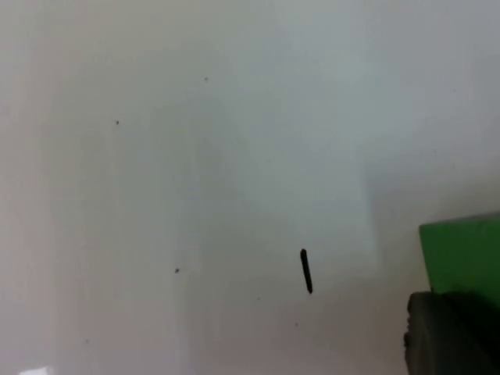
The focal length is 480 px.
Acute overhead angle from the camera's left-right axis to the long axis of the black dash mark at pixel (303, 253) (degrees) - 81°
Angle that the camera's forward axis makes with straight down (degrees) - 10°
